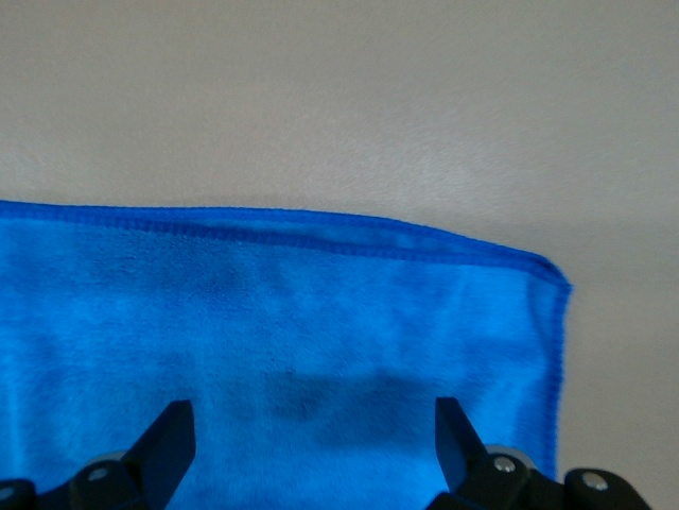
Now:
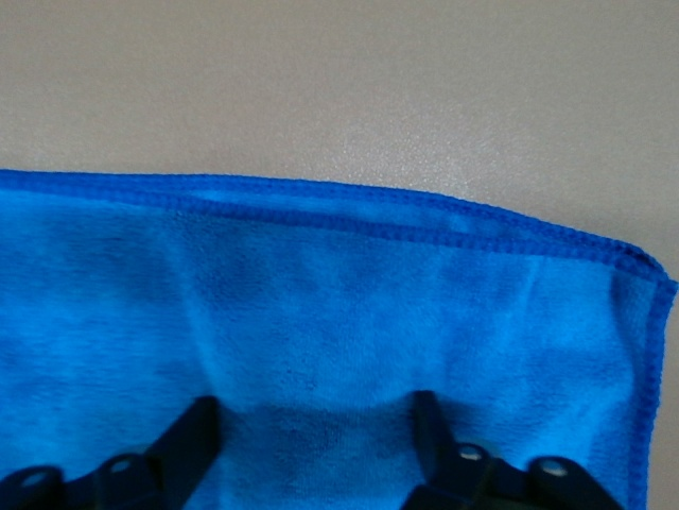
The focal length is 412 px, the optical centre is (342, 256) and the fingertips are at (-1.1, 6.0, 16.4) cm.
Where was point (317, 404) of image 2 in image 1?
[296, 385]
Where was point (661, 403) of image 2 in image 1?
[565, 379]
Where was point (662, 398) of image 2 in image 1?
[565, 376]
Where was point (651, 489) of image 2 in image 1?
[560, 447]
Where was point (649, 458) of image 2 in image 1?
[558, 423]
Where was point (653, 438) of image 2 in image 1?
[560, 407]
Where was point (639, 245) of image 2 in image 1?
[546, 256]
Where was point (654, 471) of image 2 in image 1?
[561, 433]
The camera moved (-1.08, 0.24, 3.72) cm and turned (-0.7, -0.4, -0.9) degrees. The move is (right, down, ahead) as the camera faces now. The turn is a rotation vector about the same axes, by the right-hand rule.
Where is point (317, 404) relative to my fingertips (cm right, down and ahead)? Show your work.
Same point in image 1: (296, 385)
Lens distortion: small
With the camera's turn undone = (296, 385) rotated by (0.7, 0.4, 0.9) degrees = (297, 379)
Disparity in y = 379 - 404 = -25 px
Pixels from centre = 379 - 256 = 123 px
Depth = (focal length * move down - pixels from centre * move ahead) / disparity = (412 * 0.24 - 123 * 3.72) / (-25) = (98.88 - 457.56) / (-25) = -358.68 / (-25) = 14.3 cm
Right of the camera = (x - centre x) * depth / focal length = (317 - 342) * 14.3 / 412 = -0.9 cm
Down from the camera = (y - centre y) * depth / focal length = (404 - 256) * 14.3 / 412 = 5.1 cm
From the fingertips = (right, down, depth) - fingertips = (-0.9, 5.1, 14.3) - (-1.1, 6.0, 16.4) = (0.2, -0.9, -2.1) cm
Between the fingers? maybe
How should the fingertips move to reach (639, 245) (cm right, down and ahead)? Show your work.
Same point in image 1: (546, 256)
Lens distortion: small
With the camera's turn undone = (546, 256) rotated by (0.7, 0.4, 0.9) degrees = (550, 254)
Disparity in x = 550 - 639 = -89 px
Pixels from centre = 550 - 342 = 208 px
Depth = (focal length * move right - pixels from centre * move ahead) / disparity = (412 * (-1.08) - 208 * 3.72) / (-89) = (-444.96 - 773.76) / (-89) = -1218.72 / (-89) = 13.7 cm
Right of the camera = (x - centre x) * depth / focal length = (639 - 342) * 13.7 / 412 = 9.9 cm
Down from the camera = (y - centre y) * depth / focal length = (245 - 256) * 13.7 / 412 = -0.4 cm
From the fingertips = (right, down, depth) - fingertips = (9.9, -0.4, 13.7) - (-1.1, 6.0, 16.4) = (11.0, -6.4, -2.7) cm
Between the fingers? no
